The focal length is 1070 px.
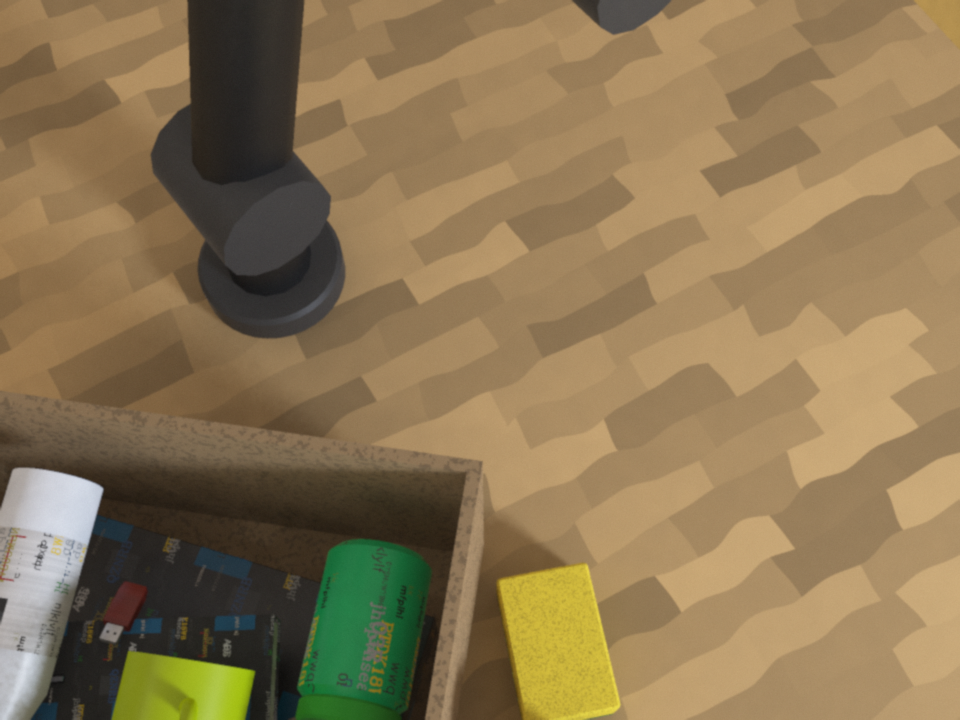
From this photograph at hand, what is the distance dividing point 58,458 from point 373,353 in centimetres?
28.6

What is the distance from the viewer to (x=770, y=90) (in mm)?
1093

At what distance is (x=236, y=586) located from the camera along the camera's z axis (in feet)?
2.72

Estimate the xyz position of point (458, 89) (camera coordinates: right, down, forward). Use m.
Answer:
(-0.022, -0.278, 1.096)

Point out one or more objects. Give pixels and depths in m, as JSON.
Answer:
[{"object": "USB stick", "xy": [123, 611], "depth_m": 0.734}]

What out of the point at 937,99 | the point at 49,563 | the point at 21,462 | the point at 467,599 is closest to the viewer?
the point at 49,563

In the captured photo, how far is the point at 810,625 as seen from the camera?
869mm

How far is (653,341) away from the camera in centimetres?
97.6

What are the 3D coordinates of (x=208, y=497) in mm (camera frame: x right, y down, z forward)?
(-218, 110, 855)

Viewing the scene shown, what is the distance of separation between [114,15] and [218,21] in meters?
0.53

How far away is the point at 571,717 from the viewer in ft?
2.64

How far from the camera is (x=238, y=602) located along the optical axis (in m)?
0.82

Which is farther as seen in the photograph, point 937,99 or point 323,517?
point 937,99

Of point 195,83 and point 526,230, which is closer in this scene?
point 195,83

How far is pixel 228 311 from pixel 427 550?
27.8 centimetres

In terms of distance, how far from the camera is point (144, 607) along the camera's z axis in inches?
32.39

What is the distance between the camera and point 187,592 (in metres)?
0.83

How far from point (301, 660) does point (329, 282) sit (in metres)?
0.34
